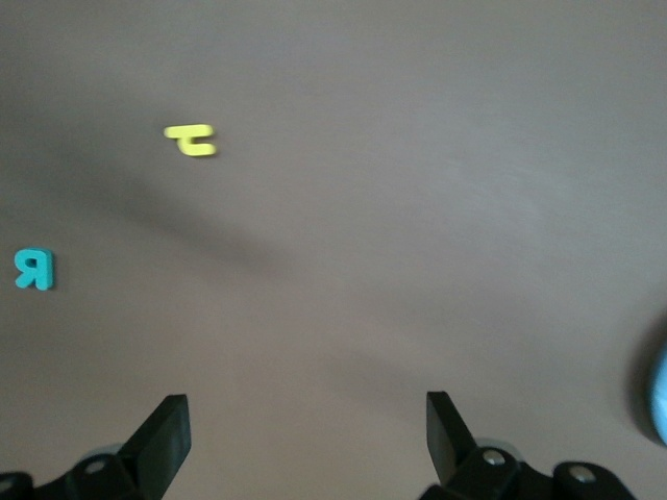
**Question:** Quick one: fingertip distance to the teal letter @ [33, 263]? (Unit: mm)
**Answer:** approx. 303mm

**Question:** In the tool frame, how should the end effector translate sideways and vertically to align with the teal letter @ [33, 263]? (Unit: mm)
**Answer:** left 242mm, up 30mm

